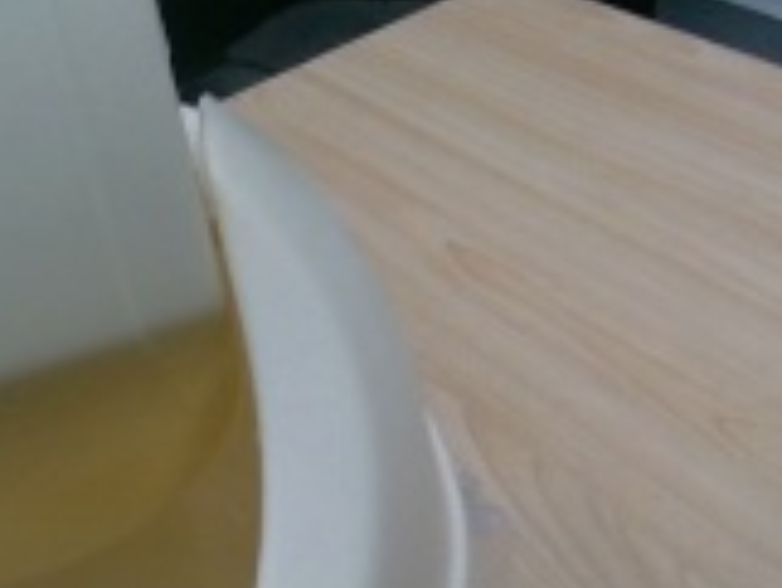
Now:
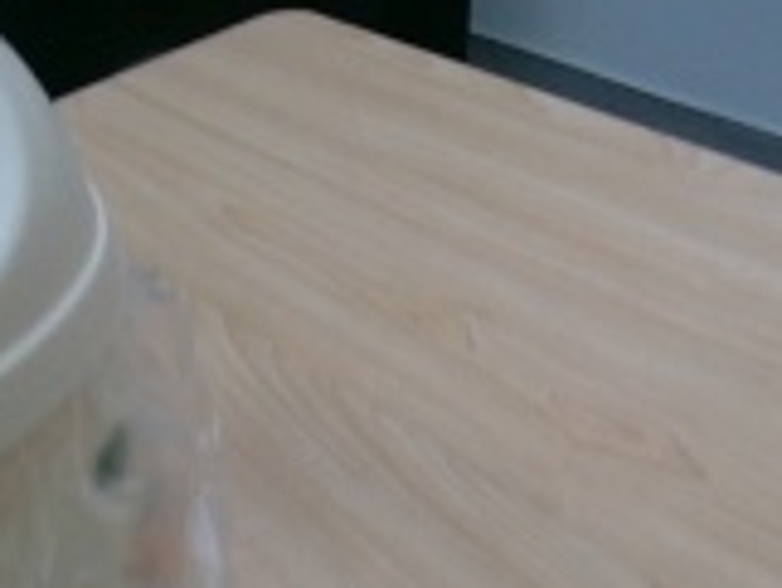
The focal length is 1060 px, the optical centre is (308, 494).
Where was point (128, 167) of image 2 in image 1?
[327, 187]
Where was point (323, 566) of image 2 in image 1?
out of view
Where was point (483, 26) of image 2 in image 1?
out of view
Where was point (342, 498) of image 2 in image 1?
out of view
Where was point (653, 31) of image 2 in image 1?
out of view
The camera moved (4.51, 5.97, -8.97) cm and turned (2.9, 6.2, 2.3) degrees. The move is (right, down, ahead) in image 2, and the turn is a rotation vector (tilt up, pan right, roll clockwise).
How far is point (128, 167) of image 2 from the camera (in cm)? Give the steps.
In image 1: (327, 187)
Lens distortion: small
Without the rotation = (327, 187) rotated by (-2.9, -6.2, -2.3) degrees = (201, 245)
Shift in y = 245 - 167 = 78 px
Pixels from centre = 245 - 494 = -249 px
Depth = (focal length * move down - pixels from centre * move ahead) / shift = (1060 * 5.97 - (-249) * (-8.97)) / 78 = (6328.2 - 2233.53) / 78 = 4094.67 / 78 = 52.5 cm
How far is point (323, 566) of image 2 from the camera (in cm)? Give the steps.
In image 1: out of view, so can't triangulate
Depth by eye ≈ 32.5 cm
